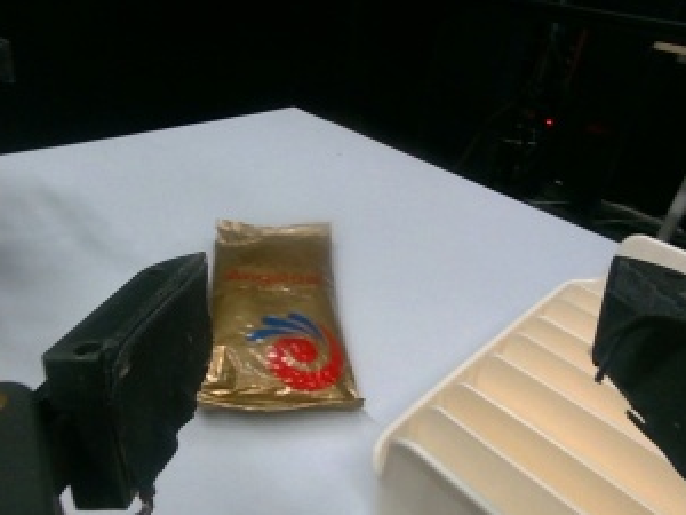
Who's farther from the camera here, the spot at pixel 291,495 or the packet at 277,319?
The packet at 277,319 is deeper.

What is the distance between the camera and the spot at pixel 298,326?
About 307mm.

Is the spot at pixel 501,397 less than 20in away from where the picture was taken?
Yes.

